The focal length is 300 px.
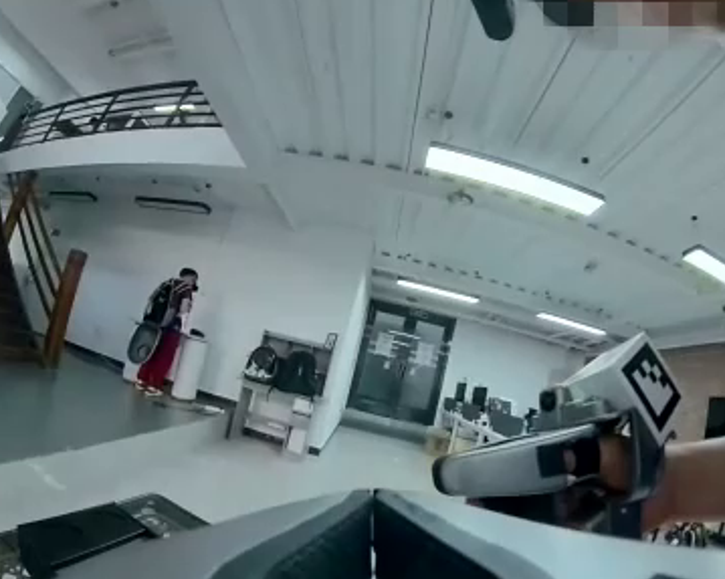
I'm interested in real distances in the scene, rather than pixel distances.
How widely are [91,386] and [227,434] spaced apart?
58.82 inches

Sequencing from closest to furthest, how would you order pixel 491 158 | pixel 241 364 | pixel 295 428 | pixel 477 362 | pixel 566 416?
pixel 566 416 < pixel 491 158 < pixel 295 428 < pixel 241 364 < pixel 477 362

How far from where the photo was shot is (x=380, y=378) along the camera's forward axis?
5.603 m

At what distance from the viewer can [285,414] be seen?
3.185 metres

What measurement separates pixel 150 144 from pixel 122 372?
2.747 m

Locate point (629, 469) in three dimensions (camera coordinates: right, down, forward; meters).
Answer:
(0.166, 0.104, 0.129)

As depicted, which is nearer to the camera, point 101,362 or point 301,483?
point 301,483

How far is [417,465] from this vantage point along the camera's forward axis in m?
3.593

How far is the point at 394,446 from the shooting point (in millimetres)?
4355

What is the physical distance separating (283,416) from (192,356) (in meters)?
1.227

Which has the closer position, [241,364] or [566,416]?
[566,416]

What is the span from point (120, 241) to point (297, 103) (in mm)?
3573

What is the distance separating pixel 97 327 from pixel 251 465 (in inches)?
125.78

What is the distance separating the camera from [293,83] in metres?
1.971

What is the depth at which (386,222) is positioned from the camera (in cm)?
360.2

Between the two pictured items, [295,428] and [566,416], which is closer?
[566,416]

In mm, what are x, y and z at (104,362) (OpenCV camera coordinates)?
(-3570, 865, 3402)

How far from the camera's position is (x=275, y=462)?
8.543ft

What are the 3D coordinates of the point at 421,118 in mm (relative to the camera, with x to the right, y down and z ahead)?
(399, -1220, 2044)

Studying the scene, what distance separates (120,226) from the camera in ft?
12.958

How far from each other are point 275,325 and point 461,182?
2.546 metres

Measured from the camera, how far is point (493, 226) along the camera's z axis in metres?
3.072

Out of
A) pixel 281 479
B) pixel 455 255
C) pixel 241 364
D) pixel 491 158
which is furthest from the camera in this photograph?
pixel 455 255
